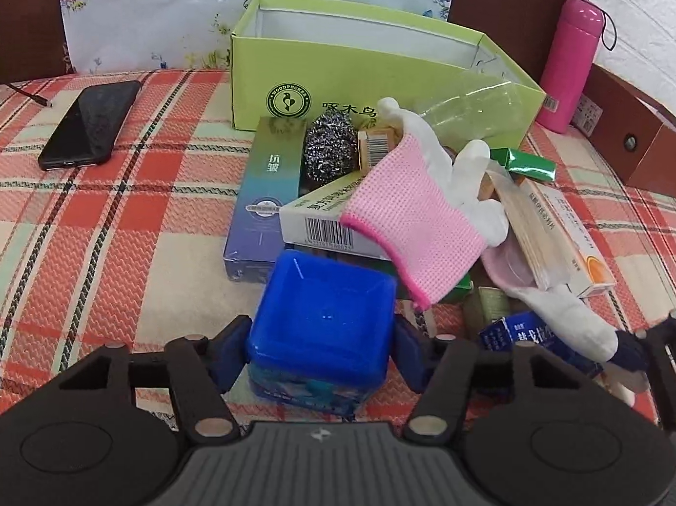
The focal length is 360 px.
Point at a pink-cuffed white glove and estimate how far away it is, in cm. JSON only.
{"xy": [412, 221], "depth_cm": 15.6}
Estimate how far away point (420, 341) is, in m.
0.111
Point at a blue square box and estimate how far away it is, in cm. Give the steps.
Location: (323, 308)
Edge pixels: (254, 319), (389, 350)
Apparent size = sqrt((389 - 254)^2 + (350 - 319)^2) = 139 px
Real size: about 5.1 cm
Depth = focal length * real size / apparent size = 360 * 5.1 / 139 = 13.2 cm
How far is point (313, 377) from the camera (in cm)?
12.1
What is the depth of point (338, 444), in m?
0.055
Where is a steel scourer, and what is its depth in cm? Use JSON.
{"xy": [329, 142], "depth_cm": 25.0}
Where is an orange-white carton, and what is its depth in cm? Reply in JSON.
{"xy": [569, 235], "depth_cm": 24.0}
